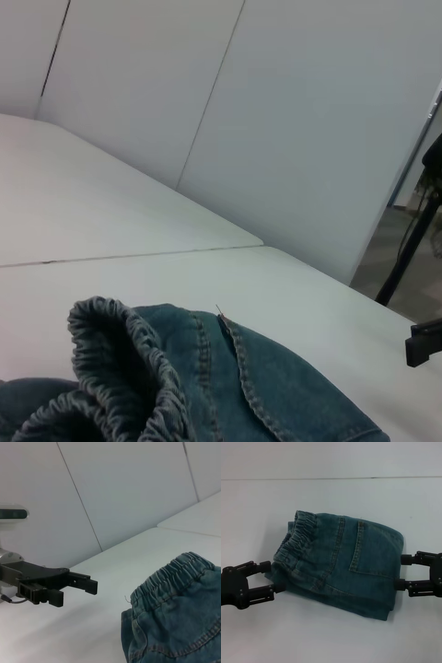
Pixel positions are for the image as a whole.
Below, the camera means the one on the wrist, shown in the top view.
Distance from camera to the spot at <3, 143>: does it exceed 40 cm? yes
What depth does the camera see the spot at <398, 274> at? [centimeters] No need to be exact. Along the camera's viewing axis, the spot at <398, 274> is 170 cm out.
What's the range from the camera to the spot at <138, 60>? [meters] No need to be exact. From the lens, the spot at <138, 60> is about 1.09 m away.
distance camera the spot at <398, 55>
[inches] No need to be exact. The camera is separated from the spot at <398, 55> by 34 in.
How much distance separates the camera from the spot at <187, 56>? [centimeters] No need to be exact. In camera coordinates, the spot at <187, 56> has a depth of 104 cm.
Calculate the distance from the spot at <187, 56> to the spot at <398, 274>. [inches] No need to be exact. The Euclidean distance from the spot at <187, 56> to the spot at <398, 274> measures 40 in.
